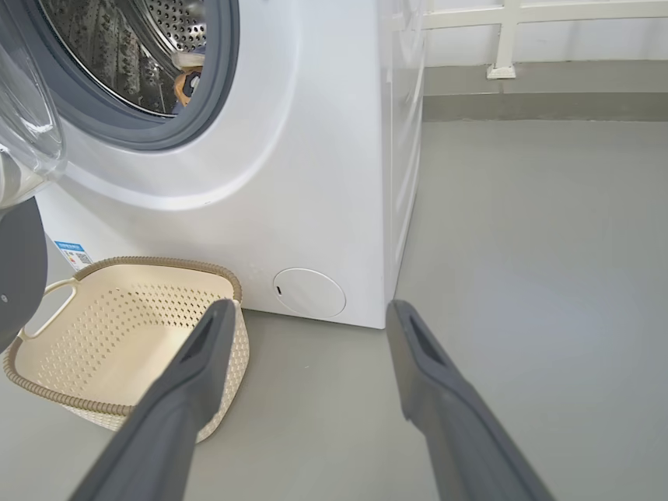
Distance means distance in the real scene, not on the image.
| pixel 512,22–pixel 236,463 distance | 103.9 centimeters. |
| pixel 291,263–pixel 299,246 distance | 3.4 centimeters. |
| pixel 561,429–pixel 88,187 distance | 64.8 centimeters. |
| pixel 291,263 camera distance | 48.6 centimeters. |
| nearest to cam (pixel 512,22|pixel 561,429) | Pixel 561,429. |
| depth reading for pixel 299,246 | 46.3 centimeters. |
| distance from camera to pixel 564,222 | 70.3 centimeters. |
| depth of pixel 236,463 | 43.0 centimeters. |
